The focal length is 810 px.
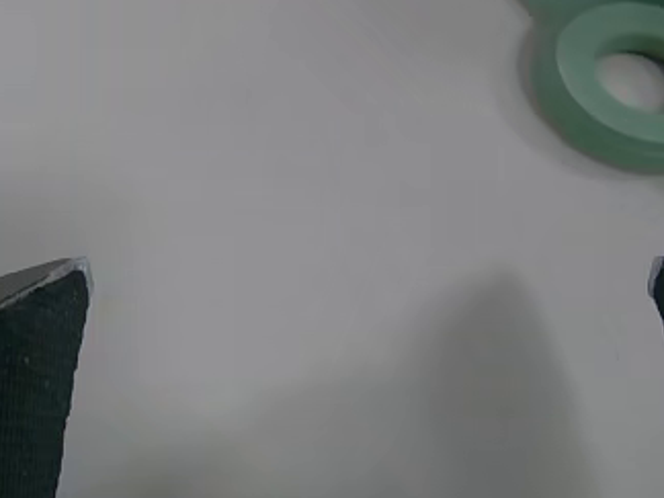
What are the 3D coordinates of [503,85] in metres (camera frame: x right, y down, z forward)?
(0.031, -0.030, 0.149)

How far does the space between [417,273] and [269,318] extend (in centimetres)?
2.5

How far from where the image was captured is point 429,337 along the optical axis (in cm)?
12.5

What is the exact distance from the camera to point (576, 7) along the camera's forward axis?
157mm

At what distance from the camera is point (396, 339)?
0.12 meters

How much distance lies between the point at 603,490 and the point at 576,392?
1.4 cm

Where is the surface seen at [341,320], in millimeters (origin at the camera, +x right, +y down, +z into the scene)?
(1, 11, 125)

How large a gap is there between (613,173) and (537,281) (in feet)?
0.09

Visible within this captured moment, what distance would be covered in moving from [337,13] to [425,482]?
0.09 meters

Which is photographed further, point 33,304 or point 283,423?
point 283,423

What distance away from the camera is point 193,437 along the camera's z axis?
113 mm

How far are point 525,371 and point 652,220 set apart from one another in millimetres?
37

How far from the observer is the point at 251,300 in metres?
0.12

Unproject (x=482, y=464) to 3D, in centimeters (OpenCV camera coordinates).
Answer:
(2.1, 3.0, 11.6)

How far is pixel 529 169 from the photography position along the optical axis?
142mm

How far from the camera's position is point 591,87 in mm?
146

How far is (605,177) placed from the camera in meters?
0.14

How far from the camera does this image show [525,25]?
157 millimetres

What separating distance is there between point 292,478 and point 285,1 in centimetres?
9.3
